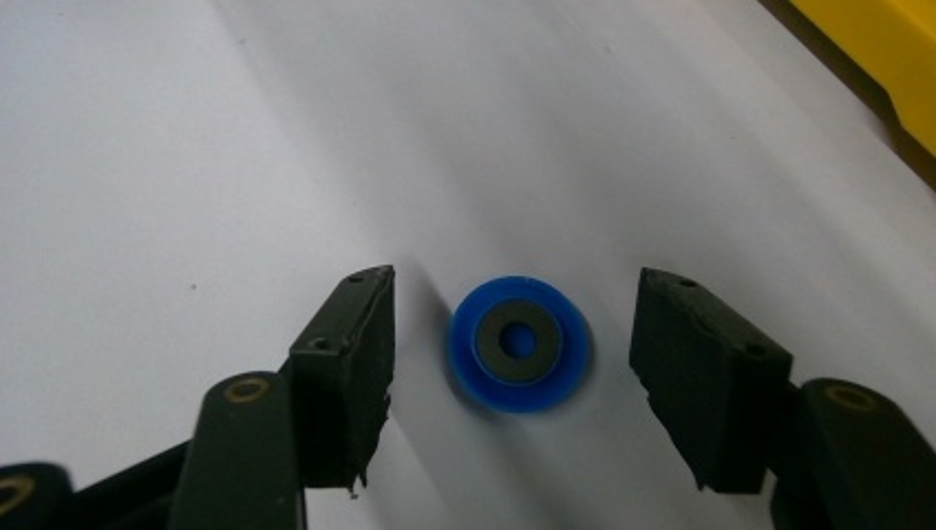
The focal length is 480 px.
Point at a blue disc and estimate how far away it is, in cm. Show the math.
Position in the image: (517, 332)
Edges: (468, 295), (566, 394)
Size in the image = √((566 − 468)² + (394 − 295)²) = 139 px
True size ≈ 2.9 cm
Distance = focal length × true size ÷ size in the image = 480 × 2.9 ÷ 139 = 10.0 cm
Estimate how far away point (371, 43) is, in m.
0.137
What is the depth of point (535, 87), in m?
0.131
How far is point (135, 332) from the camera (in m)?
0.112
